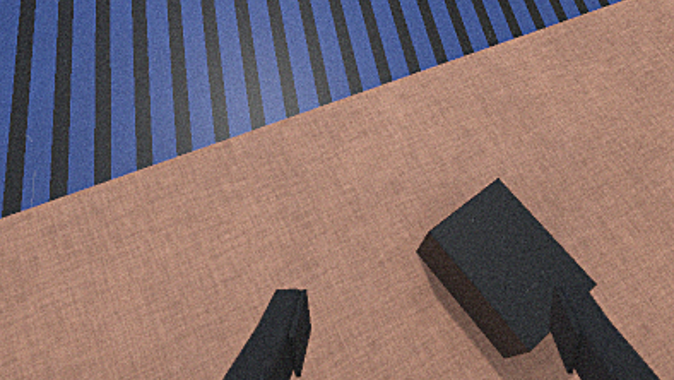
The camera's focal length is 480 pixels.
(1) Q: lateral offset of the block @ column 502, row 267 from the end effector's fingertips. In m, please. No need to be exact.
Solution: 0.04 metres to the right
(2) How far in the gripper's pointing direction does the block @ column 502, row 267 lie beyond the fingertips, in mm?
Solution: 43 millimetres
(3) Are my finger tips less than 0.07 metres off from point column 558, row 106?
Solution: no
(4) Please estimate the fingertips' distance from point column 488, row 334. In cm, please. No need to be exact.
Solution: 7 centimetres
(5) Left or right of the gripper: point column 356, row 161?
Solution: left
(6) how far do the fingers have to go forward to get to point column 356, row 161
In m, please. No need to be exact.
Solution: 0.11 metres
